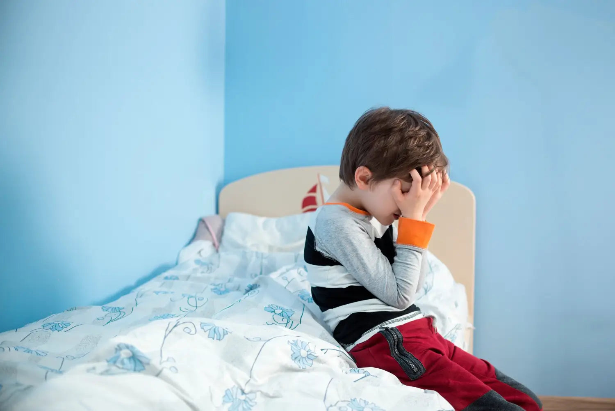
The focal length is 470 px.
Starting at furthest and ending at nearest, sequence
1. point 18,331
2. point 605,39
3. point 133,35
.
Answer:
point 605,39 > point 133,35 > point 18,331

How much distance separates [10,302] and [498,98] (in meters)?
1.77

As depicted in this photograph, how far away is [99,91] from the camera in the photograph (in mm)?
1216

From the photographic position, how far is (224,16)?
2.10m

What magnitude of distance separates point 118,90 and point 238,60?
91 centimetres

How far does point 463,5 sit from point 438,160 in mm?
1231

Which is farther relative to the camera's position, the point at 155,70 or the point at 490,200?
the point at 490,200

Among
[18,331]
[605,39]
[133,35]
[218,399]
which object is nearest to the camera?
[218,399]

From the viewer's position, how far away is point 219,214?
2.07 meters

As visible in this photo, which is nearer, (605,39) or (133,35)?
(133,35)

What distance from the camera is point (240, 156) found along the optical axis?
2.13 metres

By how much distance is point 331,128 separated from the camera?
79.9 inches

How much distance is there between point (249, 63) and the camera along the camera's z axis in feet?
6.91

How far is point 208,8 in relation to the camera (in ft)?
6.27

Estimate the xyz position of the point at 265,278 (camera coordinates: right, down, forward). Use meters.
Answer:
(-0.11, 0.20, 1.26)

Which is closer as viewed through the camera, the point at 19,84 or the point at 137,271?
the point at 19,84

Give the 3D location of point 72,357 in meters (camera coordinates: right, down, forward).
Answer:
(-0.41, 0.26, 0.81)

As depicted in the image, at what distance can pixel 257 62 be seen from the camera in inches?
82.6

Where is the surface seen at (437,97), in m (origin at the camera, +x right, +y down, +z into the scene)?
(0.54, -0.44, 1.92)

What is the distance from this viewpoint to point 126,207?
137 centimetres

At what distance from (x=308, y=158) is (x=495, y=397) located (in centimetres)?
144

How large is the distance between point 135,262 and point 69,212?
1.14 ft

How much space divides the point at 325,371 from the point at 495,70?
154 centimetres
